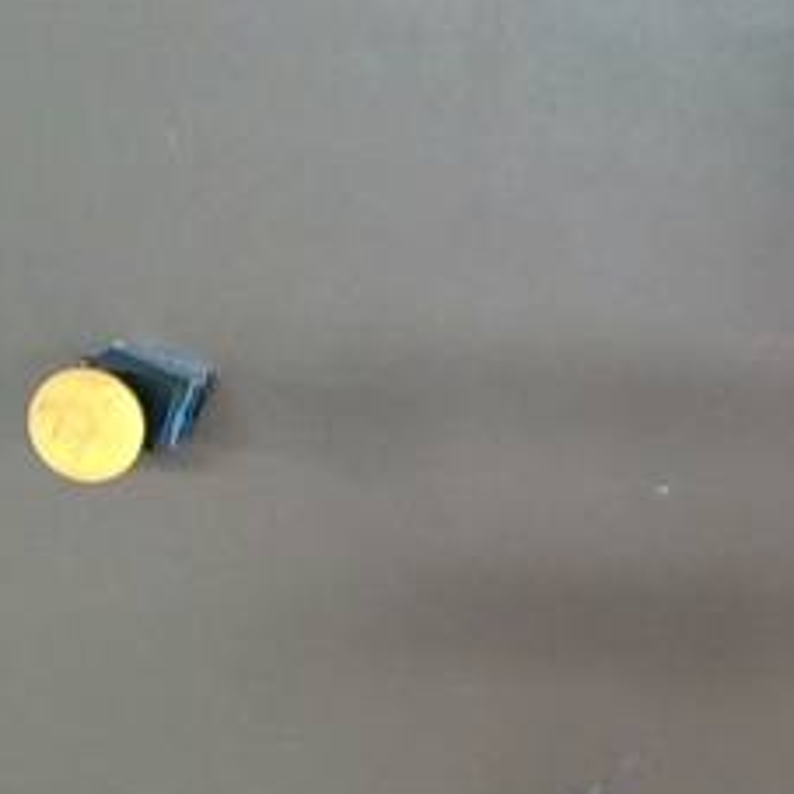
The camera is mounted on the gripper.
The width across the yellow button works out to 4 centimeters.
